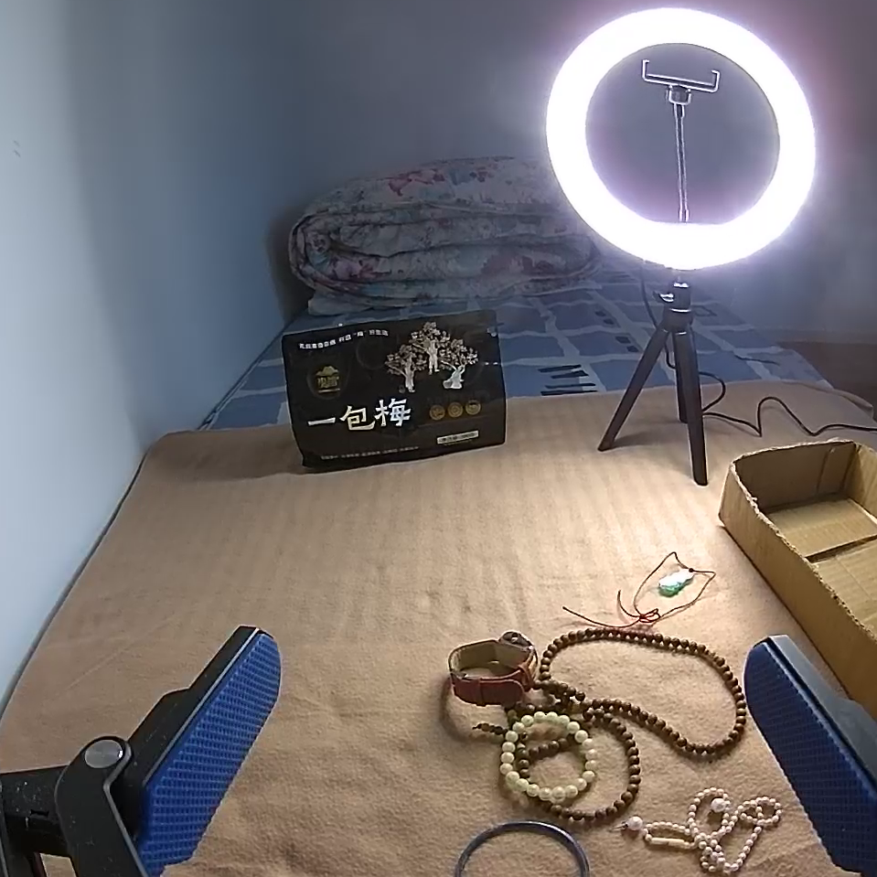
> Would the black printed box at (374, 391) go between two walls 7 centimetres apart?
Nope.
> What size is the black printed box at (374, 391) along its longest edge? Report lengths in cm.
About 23.4 centimetres.
> Based on this photo, what's the distance between the tripod at (674, 326) and the black printed box at (374, 391)? Report lengths in cm.
About 32.1 centimetres.
